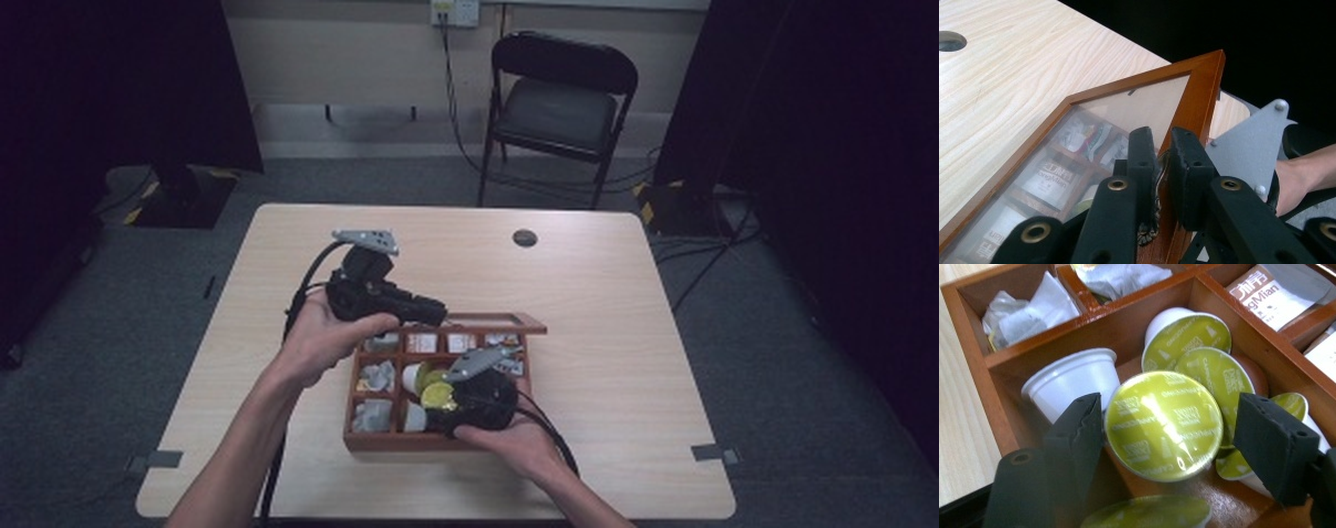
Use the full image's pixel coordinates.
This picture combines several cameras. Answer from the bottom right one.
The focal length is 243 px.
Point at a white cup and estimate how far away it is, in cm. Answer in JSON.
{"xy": [1071, 375], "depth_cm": 11.0}
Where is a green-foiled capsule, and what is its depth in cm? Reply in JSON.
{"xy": [1158, 401], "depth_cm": 11.3}
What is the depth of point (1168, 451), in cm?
10.3
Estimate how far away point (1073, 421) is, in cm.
7.3
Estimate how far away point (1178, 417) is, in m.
0.11
